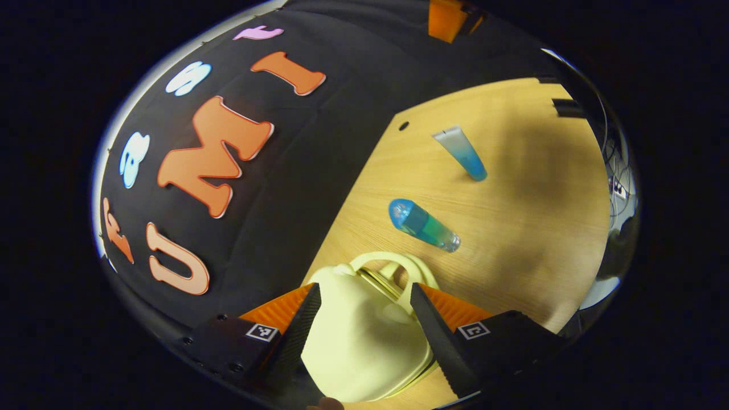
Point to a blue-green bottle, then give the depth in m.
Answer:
(424,226), 0.224 m

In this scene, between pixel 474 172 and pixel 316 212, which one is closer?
pixel 474 172

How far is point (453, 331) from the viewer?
0.067 m

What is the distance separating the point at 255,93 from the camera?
0.438 m

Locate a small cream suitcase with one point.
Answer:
(359, 336)

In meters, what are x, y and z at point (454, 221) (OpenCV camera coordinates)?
(0.172, 0.028, 0.314)

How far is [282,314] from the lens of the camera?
0.288 feet

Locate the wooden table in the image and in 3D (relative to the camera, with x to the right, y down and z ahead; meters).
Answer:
(512, 216), at (0.241, 0.015, 0.221)

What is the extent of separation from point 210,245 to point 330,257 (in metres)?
0.462

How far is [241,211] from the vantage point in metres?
0.529

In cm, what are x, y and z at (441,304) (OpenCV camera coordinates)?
(5.4, 7.5, 10.1)

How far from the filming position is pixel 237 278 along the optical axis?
0.539m

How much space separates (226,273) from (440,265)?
72.2 centimetres

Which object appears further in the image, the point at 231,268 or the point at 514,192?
the point at 231,268

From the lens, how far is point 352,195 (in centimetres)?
71.9

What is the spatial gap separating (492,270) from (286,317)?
10.79 inches

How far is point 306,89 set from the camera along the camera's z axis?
52.3cm

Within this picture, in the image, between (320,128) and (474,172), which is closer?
(474,172)

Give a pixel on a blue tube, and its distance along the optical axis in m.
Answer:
(460, 152), 0.257 m

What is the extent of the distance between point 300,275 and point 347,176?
0.503m

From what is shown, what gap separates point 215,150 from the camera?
0.425 meters
